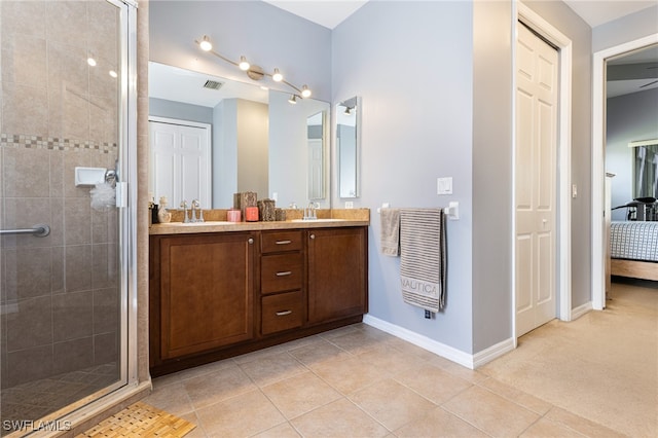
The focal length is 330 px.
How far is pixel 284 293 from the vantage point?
2295 millimetres

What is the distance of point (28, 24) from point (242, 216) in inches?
61.1

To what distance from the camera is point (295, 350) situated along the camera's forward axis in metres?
2.26

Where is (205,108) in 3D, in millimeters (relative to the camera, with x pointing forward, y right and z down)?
(2475, -942, -840)

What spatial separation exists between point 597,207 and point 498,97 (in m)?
1.83

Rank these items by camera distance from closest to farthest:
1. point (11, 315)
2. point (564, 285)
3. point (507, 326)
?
point (11, 315)
point (507, 326)
point (564, 285)

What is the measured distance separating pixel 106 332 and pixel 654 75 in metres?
6.99

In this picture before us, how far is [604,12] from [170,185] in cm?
391

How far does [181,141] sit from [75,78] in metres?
0.72

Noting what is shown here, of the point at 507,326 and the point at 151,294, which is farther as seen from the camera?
the point at 507,326

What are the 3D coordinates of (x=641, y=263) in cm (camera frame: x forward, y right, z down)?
(373, 358, 51)

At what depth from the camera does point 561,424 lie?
56.9 inches

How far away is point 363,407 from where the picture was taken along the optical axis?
1580mm

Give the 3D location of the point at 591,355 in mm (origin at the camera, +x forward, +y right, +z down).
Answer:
(2127, 1716, 890)

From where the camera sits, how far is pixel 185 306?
1898 mm

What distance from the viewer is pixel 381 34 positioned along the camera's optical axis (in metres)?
2.59

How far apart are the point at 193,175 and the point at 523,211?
97.0 inches

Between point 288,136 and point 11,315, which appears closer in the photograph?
point 11,315

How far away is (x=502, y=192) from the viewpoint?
85.9 inches

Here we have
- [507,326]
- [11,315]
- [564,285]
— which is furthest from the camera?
[564,285]

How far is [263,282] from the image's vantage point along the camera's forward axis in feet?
7.18

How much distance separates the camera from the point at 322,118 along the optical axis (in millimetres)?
3094
